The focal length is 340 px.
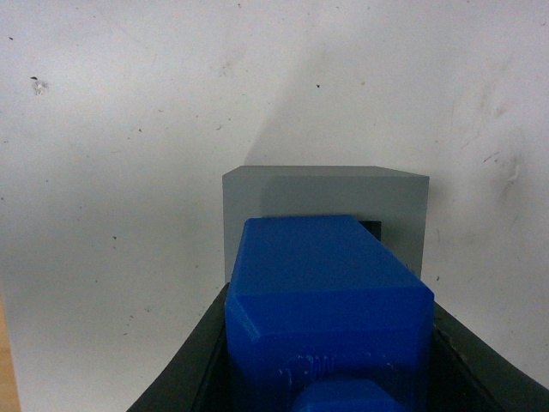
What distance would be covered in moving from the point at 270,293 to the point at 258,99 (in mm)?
167

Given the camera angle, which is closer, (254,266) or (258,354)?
(258,354)

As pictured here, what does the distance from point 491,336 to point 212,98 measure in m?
0.253

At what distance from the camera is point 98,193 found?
22.4cm

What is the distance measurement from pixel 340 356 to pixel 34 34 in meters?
0.254

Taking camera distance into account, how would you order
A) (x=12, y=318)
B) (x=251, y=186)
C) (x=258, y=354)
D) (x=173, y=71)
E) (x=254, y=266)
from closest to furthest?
(x=258, y=354) < (x=254, y=266) < (x=251, y=186) < (x=173, y=71) < (x=12, y=318)

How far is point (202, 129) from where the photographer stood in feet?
0.712

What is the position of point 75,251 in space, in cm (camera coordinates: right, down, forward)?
(-13.6, 2.8, 23.1)

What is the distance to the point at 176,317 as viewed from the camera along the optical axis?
23.9 cm

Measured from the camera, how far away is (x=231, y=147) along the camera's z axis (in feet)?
0.718

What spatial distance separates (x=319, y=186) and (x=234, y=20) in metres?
0.129

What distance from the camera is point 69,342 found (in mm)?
243

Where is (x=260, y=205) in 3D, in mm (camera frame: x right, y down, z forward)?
(-6, -2, 148)

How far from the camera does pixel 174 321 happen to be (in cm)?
23.9

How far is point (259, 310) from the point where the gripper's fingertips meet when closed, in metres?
0.032

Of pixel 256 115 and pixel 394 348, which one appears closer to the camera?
pixel 394 348

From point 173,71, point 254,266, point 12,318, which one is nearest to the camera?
point 254,266

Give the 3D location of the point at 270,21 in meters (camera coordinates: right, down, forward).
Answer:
(-0.003, -0.115, 0.206)

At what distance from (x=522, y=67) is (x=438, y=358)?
0.220 metres

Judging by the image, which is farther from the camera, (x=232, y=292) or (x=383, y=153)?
(x=383, y=153)

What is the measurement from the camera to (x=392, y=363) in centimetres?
7.0

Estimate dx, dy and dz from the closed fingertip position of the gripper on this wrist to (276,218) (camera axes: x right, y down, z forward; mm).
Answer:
(-7, -19, 45)

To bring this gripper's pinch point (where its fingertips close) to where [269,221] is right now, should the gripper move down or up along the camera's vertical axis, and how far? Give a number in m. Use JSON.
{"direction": "up", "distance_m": 0.018}

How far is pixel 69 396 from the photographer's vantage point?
0.821 ft

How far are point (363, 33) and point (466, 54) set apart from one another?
0.214 ft

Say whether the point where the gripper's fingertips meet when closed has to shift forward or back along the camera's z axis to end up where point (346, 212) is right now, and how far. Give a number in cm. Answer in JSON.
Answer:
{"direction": "forward", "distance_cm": 4.7}

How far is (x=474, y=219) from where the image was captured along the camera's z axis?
228 mm
